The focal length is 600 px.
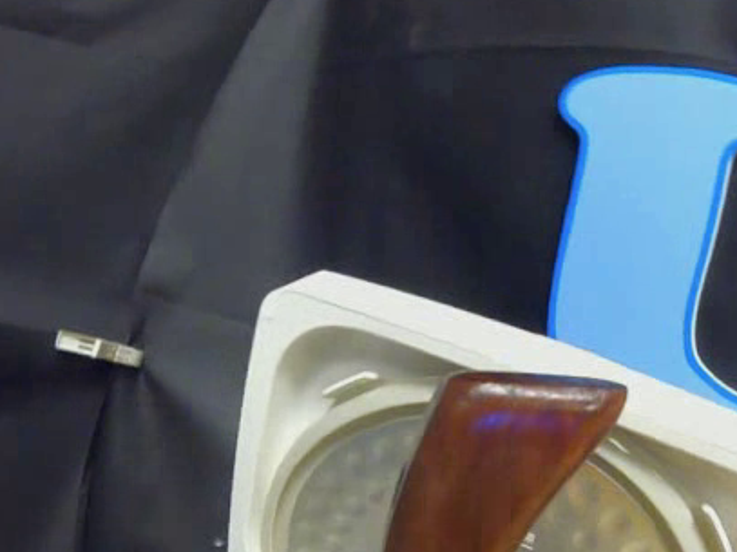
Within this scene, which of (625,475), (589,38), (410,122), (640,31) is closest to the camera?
(625,475)

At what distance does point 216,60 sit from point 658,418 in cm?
58.3

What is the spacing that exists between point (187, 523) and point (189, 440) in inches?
4.04

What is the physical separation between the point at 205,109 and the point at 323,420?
525mm

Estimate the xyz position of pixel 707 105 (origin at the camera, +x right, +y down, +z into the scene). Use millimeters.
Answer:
(209, -138, 316)

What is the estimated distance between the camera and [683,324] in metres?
0.318

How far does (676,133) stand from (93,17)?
508 millimetres

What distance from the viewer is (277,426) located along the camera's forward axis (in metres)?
0.203

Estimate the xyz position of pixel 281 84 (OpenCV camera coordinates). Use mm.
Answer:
(-97, -249, 620)

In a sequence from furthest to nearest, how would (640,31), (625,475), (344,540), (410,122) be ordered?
(410,122)
(640,31)
(344,540)
(625,475)

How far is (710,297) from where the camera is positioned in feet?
1.017

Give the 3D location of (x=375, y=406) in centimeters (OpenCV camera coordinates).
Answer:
(0.2, 4.7, 18.1)

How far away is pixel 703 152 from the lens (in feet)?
1.044

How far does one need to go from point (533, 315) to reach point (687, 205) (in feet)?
0.472

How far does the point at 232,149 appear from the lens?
24.45 inches

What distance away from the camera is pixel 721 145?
309 mm

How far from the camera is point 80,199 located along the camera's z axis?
0.554 meters

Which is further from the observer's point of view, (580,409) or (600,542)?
(600,542)

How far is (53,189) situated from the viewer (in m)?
0.526

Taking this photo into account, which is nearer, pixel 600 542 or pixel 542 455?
pixel 542 455

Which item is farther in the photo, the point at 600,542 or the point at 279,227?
the point at 279,227

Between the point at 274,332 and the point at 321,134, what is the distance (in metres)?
0.456

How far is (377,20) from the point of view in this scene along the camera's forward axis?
0.573m
